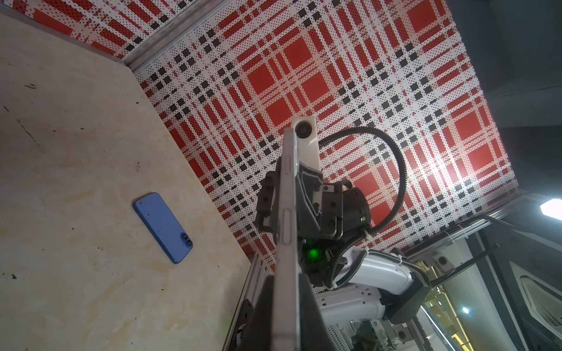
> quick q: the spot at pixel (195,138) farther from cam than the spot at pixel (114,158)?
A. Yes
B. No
A
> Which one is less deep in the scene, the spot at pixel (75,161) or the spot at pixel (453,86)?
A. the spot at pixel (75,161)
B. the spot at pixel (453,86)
A
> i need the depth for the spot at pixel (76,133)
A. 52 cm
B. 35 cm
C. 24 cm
B
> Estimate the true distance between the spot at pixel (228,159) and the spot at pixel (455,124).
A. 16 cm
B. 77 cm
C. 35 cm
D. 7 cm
B
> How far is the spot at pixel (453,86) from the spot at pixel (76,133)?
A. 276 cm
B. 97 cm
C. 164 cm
B
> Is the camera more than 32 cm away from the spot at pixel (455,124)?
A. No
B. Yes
B
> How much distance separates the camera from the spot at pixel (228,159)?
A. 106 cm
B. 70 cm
B
